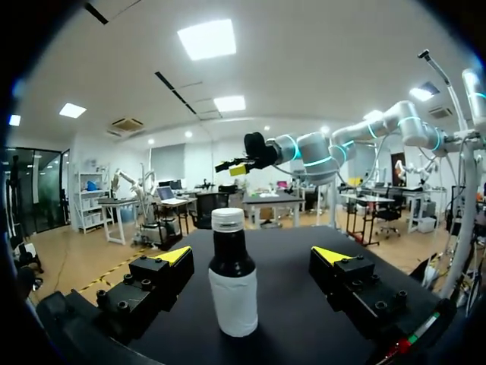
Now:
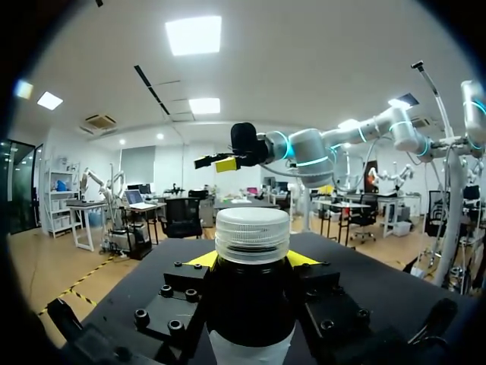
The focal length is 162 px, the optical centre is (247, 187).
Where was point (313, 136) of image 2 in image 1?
[316, 139]
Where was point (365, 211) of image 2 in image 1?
[391, 205]
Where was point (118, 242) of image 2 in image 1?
[150, 236]
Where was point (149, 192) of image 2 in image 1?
[180, 187]
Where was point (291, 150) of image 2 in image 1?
[299, 152]
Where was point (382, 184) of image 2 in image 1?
[409, 177]
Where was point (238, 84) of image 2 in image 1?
[260, 81]
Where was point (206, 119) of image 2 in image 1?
[232, 116]
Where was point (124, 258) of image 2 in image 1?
[156, 250]
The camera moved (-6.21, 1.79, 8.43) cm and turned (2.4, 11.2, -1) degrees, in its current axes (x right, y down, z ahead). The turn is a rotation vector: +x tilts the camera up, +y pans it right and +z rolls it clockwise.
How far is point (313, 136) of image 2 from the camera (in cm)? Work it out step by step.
Same point in image 1: (316, 139)
Lens distortion: too large to triangulate
Depth by eye ≈ 40.8 cm
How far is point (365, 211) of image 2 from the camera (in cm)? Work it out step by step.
Same point in image 1: (391, 205)
Lens distortion: too large to triangulate
Depth by eye ≈ 257.0 cm
